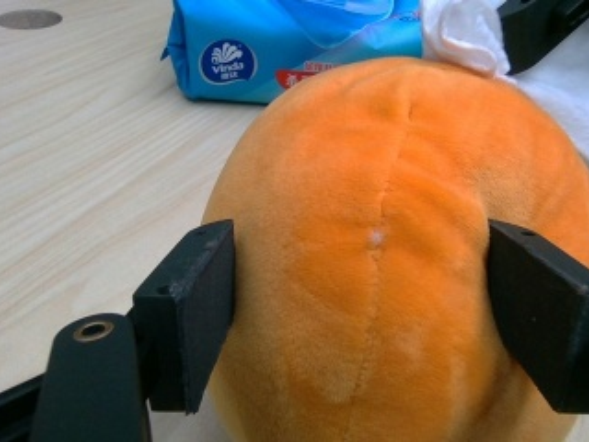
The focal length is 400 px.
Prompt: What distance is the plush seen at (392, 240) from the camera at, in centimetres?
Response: 7.9 cm.

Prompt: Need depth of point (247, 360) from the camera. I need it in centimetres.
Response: 8.3 cm.

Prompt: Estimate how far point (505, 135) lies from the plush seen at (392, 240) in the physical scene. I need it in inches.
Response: 1.6 in.

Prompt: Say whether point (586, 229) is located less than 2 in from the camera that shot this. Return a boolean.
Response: False

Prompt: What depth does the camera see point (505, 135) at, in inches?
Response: 3.6 in.

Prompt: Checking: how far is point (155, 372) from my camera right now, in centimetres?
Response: 6.5 cm.

